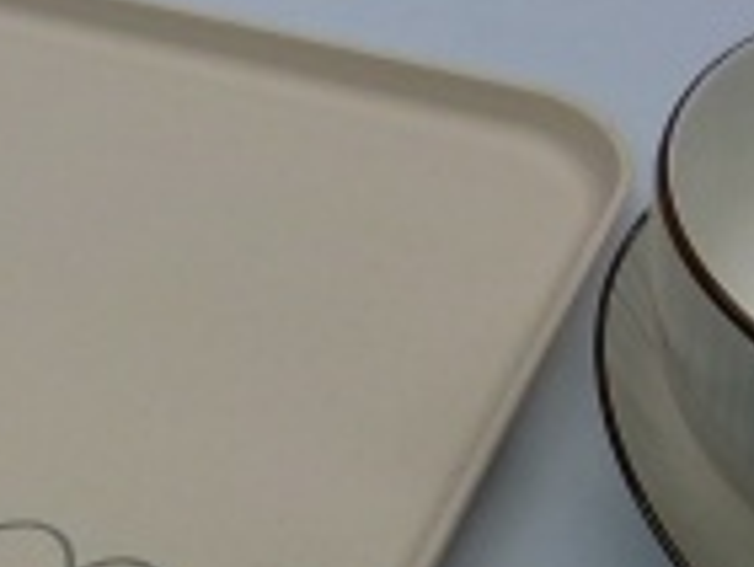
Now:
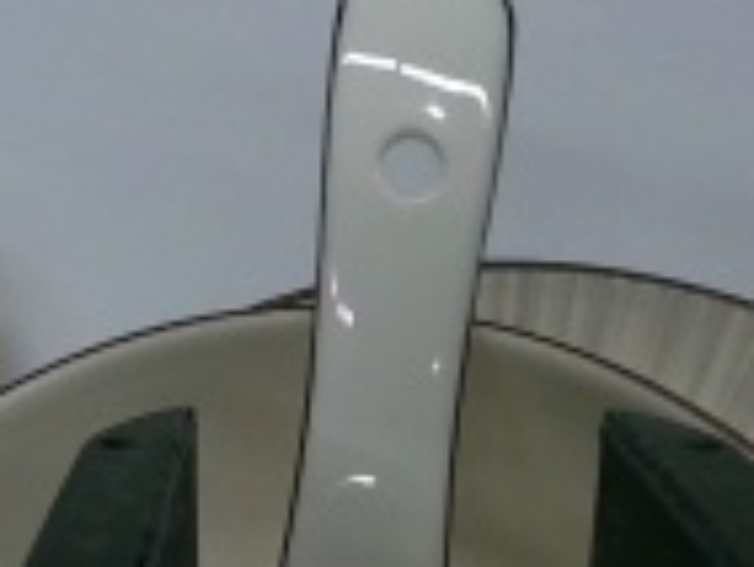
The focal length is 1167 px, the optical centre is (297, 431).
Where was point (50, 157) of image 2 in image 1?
[626, 84]
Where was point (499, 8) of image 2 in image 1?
out of view
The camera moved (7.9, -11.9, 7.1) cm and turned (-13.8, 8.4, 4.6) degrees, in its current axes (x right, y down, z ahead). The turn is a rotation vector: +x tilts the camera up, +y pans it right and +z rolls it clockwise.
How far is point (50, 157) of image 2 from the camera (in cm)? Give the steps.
Match in image 1: (626, 84)
Lens distortion: small
Without the rotation = (626, 84) rotated by (13.8, -8.4, -4.6) degrees = (430, -258)
Parallax in y = -258 - 157 = -415 px
Pixels from centre = -258 - 431 = -689 px
Depth = (focal length * move down - pixels from centre * move ahead) / parallax = (1167 * (-11.9) - (-689) * 7.1) / (-415) = (-13887.3 - (-4891.9)) / (-415) = -8995.4 / (-415) = 21.7 cm
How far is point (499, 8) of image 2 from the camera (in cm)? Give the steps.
Match in image 1: out of view, so can't triangulate
Depth ≈ 11.4 cm
